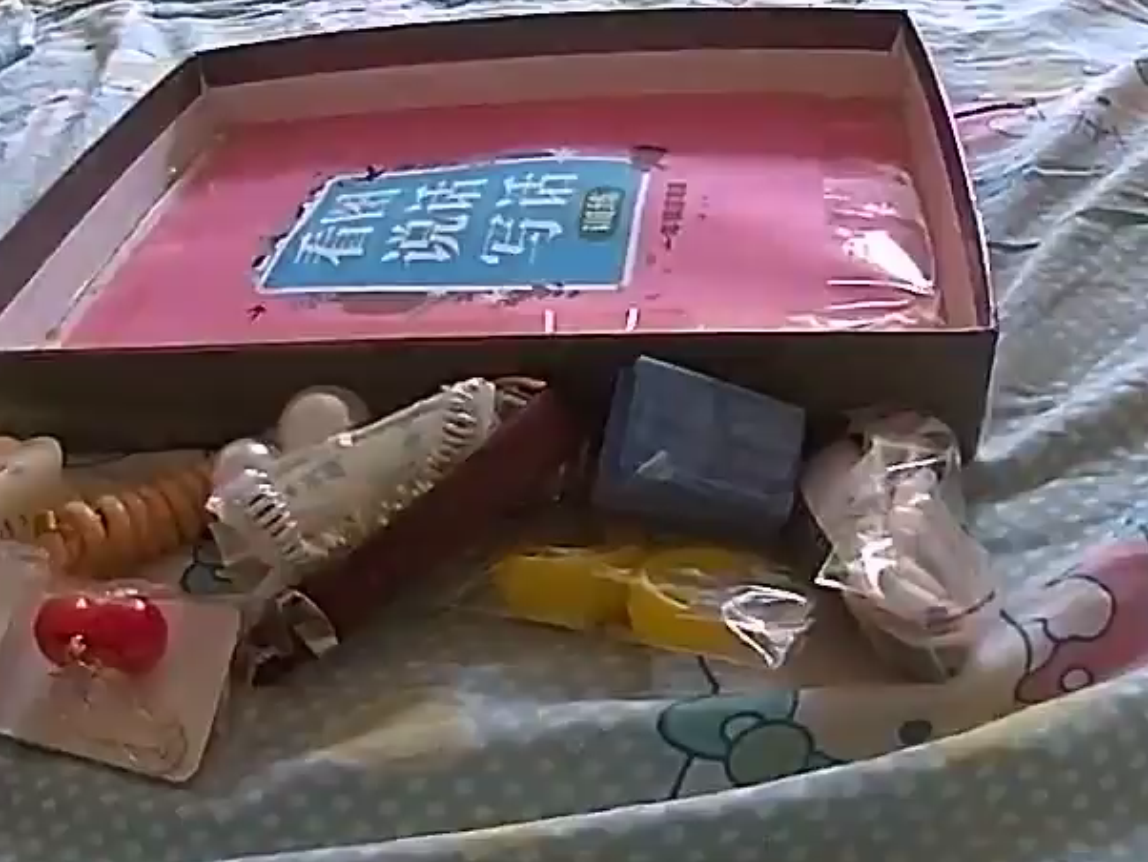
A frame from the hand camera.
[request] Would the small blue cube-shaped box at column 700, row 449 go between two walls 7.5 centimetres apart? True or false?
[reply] true
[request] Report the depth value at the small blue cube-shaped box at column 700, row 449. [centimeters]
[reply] 25.3
